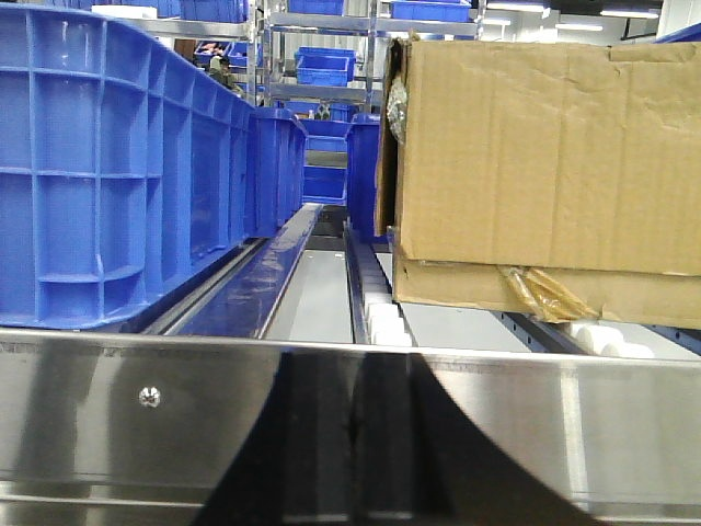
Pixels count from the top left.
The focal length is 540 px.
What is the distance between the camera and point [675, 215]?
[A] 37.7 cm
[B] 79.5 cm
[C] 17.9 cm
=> A
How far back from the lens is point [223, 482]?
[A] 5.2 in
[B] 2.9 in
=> B
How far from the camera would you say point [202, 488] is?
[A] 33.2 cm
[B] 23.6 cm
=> B
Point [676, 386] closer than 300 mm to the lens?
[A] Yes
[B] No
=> A
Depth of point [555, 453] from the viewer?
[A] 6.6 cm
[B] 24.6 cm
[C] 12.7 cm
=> B
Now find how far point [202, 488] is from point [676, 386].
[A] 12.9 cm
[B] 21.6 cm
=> B
